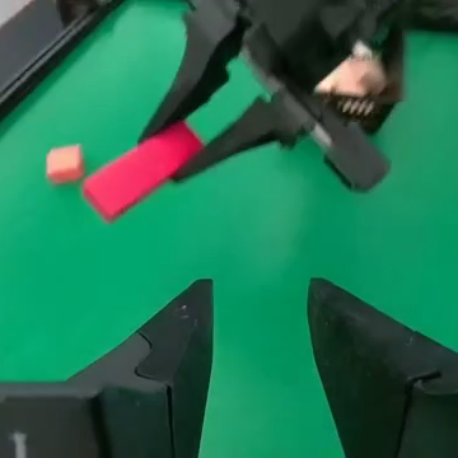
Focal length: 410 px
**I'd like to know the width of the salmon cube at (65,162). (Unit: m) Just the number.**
0.036

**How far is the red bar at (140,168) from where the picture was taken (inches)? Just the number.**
9.0

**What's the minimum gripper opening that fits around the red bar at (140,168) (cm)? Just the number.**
2.5

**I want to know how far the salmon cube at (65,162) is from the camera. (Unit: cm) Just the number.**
39.8

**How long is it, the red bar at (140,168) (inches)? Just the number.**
2.9

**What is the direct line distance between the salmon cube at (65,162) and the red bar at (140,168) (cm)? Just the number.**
20.2

